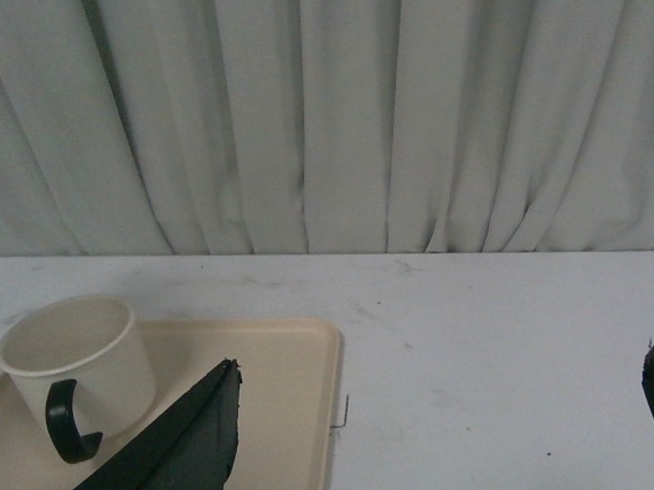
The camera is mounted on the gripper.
Looking at this frame, should the TCP go left to align with the mug? Answer in JSON.
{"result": true}
Is the handle positioned to the left or right of the gripper in this frame? Answer in JSON.
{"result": "left"}
To aim at the mug, must I shift up or down in what my camera sees? Answer in JSON.
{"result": "down"}
